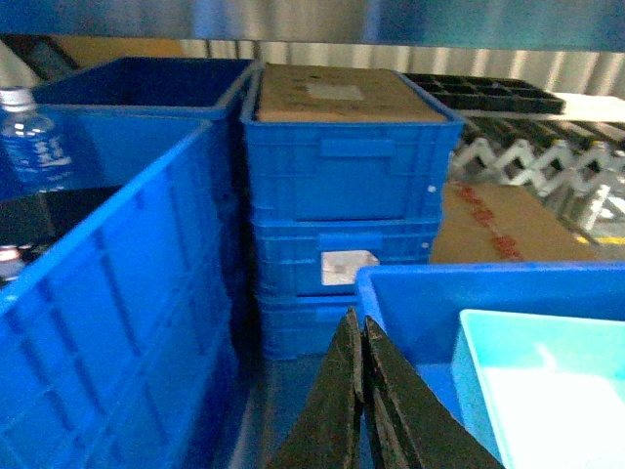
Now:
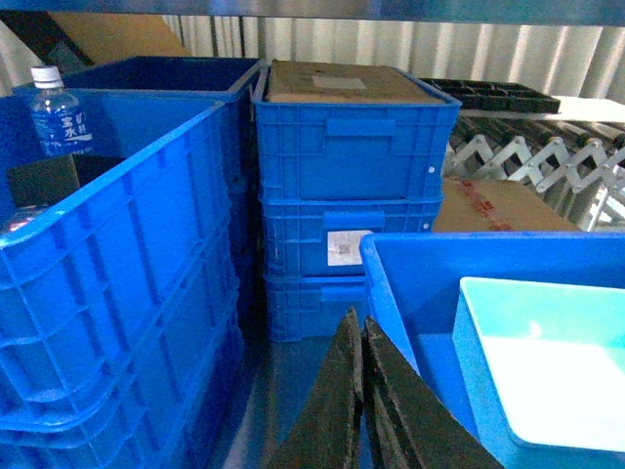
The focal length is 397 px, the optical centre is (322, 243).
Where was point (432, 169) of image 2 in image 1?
[432, 188]
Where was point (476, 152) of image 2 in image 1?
[477, 156]
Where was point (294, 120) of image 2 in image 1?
[286, 140]
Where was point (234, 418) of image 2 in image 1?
[227, 445]
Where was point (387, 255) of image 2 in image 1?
[384, 289]
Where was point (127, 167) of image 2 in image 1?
[97, 222]
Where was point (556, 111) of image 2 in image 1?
[560, 112]
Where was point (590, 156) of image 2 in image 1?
[594, 160]
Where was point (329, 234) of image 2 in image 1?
[324, 254]
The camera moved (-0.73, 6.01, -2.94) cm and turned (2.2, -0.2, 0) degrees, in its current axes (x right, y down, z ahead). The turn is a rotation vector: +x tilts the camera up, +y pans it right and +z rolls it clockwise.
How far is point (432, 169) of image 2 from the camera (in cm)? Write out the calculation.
In image 1: (432, 188)
Lens distortion: small
Without the rotation = (432, 188) rotated by (-2.2, 0.2, 0) degrees = (433, 203)
Disparity in y = 203 − 169 = 34 px
Pixels from centre = 203 − 243 = -40 px
Depth = (focal length × move down − pixels from centre × move ahead) / disparity = (397 × 6.01 − (-40) × (-2.94)) / 34 = (2385.97 − 117.6) / 34 = 2268.37 / 34 = 66.7 cm
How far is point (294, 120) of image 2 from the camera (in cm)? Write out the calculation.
In image 1: (286, 140)
Lens distortion: small
Without the rotation = (286, 140) rotated by (-2.2, 0.2, 0) degrees = (288, 156)
Disparity in y = 156 − 120 = 36 px
Pixels from centre = 156 − 243 = -87 px
Depth = (focal length × move down − pixels from centre × move ahead) / disparity = (397 × 6.01 − (-87) × (-2.94)) / 36 = (2385.97 − 255.78) / 36 = 2130.19 / 36 = 59.2 cm
